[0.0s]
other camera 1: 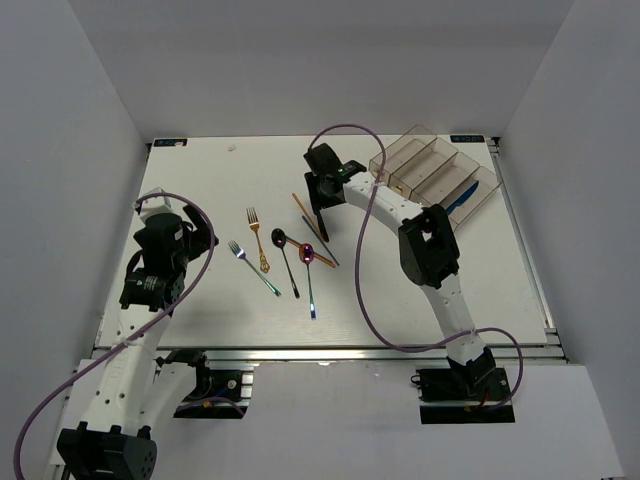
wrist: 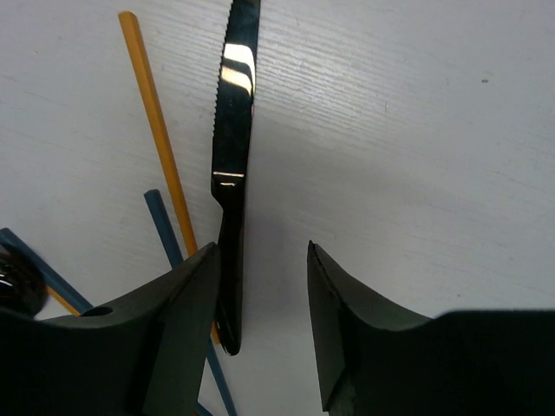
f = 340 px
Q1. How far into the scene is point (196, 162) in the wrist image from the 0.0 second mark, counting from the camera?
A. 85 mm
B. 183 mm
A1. B

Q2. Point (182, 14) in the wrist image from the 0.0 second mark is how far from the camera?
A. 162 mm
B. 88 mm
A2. A

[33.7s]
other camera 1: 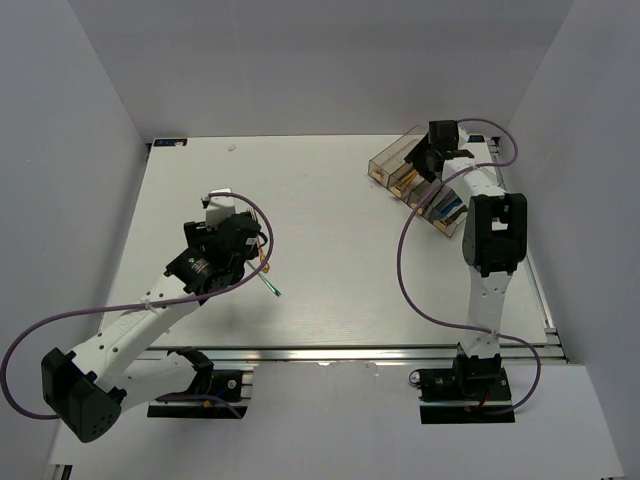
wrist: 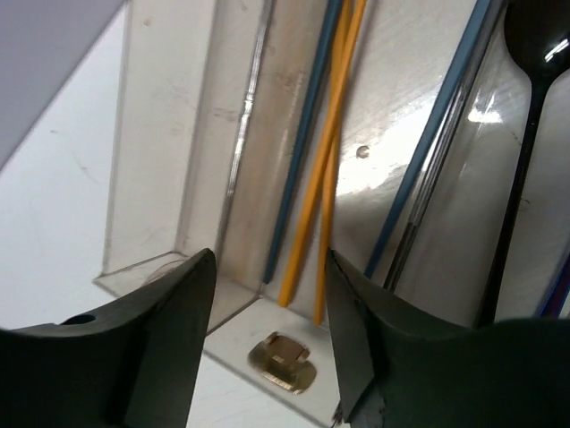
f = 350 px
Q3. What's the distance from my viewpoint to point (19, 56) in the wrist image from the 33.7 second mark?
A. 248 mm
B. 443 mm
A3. A

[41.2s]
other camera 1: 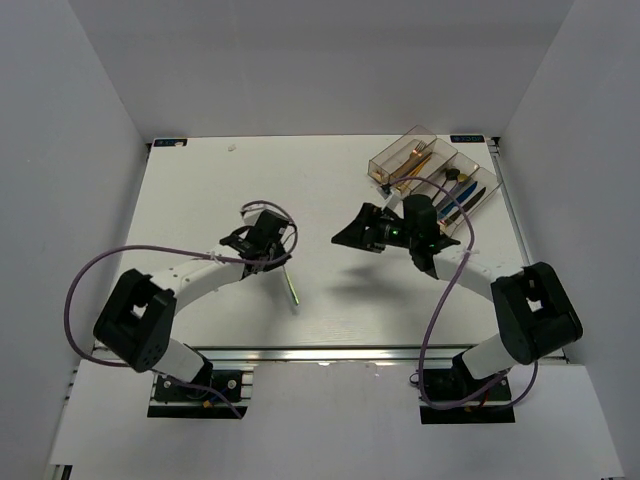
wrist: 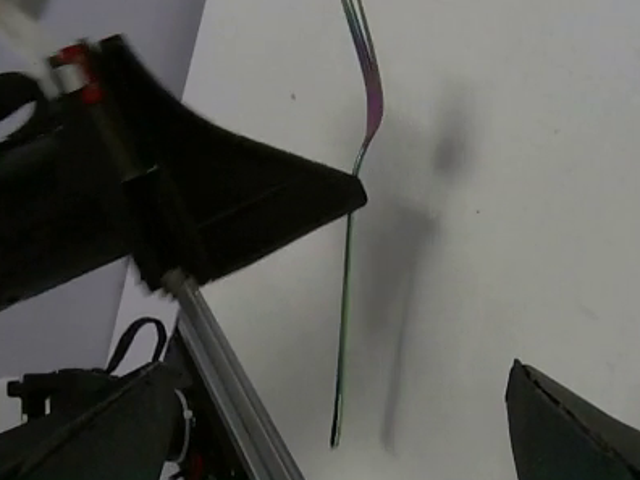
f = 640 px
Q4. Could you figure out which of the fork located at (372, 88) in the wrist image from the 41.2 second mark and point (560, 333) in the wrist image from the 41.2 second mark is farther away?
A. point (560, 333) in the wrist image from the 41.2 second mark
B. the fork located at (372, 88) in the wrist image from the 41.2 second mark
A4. B

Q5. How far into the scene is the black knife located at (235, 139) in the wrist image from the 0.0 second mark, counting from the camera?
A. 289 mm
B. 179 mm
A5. B

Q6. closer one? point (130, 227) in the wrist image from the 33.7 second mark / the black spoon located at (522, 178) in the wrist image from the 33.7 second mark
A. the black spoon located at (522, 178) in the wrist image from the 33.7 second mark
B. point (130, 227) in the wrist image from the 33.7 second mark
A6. A

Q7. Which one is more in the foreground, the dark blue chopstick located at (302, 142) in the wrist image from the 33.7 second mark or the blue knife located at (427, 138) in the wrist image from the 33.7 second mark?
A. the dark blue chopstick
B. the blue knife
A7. B

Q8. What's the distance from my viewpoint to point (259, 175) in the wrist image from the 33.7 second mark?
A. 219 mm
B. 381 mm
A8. A

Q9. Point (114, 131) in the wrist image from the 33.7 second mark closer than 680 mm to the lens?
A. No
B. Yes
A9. B

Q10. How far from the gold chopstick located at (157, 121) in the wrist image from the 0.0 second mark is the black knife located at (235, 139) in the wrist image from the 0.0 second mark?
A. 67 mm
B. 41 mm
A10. B

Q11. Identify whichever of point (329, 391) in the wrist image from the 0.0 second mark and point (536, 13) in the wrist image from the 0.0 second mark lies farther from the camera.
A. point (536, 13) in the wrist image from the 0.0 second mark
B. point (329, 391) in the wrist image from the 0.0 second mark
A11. A

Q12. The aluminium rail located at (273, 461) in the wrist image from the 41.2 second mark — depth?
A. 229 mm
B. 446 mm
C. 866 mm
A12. B

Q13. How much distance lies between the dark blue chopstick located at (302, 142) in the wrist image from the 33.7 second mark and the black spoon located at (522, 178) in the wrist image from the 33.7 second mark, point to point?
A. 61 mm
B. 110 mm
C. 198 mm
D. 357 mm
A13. B

